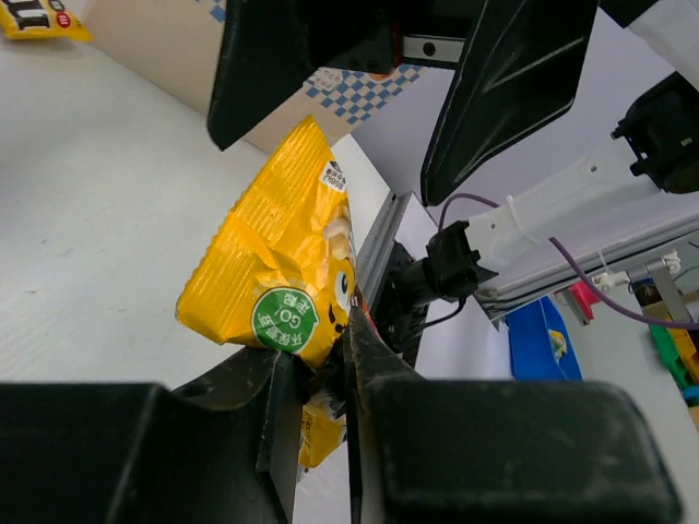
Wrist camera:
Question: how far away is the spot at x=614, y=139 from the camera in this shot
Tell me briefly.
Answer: The distance between the lens and the spot at x=614, y=139 is 42.4 centimetres.

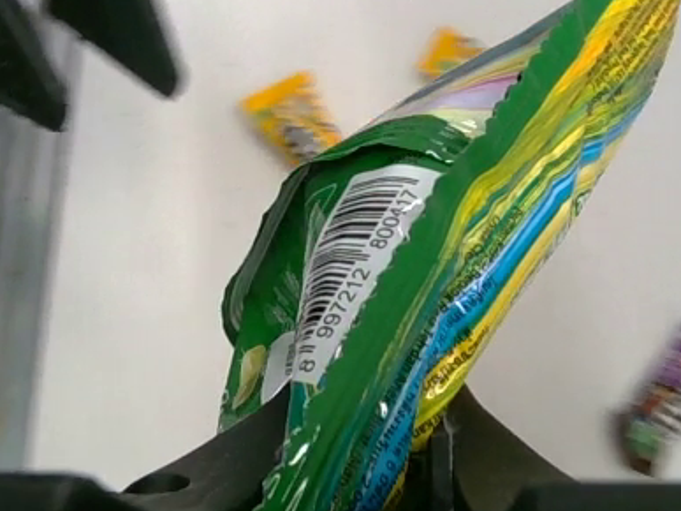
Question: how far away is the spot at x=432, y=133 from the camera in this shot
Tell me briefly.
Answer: The distance between the lens and the spot at x=432, y=133 is 10.6 centimetres.

